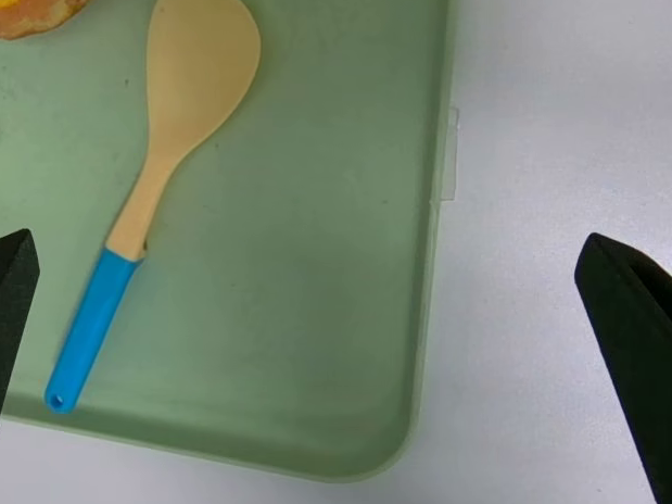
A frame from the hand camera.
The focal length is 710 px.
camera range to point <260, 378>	11.0 inches
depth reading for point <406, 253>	10.0 inches
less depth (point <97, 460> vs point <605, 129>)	point <605, 129>
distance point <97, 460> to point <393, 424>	5.5 inches
